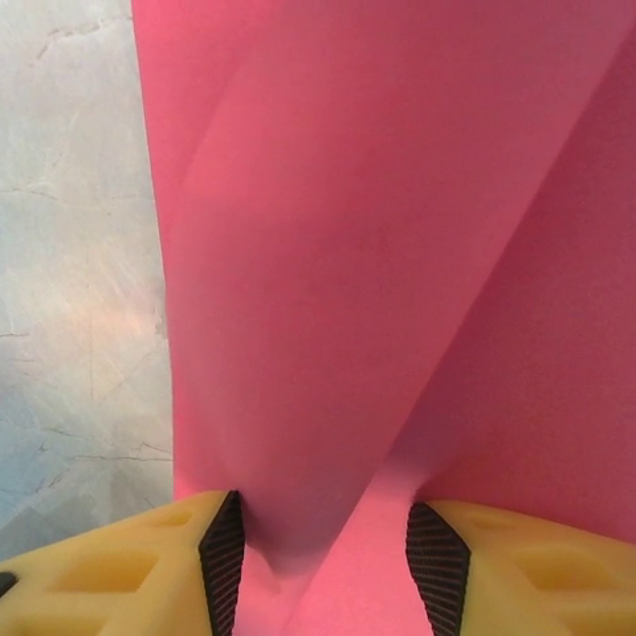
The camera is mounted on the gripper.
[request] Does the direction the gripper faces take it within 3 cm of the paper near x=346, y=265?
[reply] Nope.
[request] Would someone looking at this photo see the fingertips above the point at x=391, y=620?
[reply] Yep.
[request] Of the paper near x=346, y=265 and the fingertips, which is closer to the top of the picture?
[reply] The paper near x=346, y=265.
